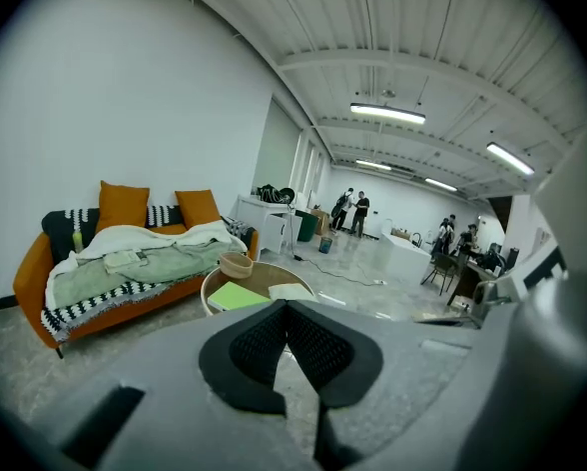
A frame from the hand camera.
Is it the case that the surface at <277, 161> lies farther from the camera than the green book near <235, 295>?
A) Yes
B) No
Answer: A)
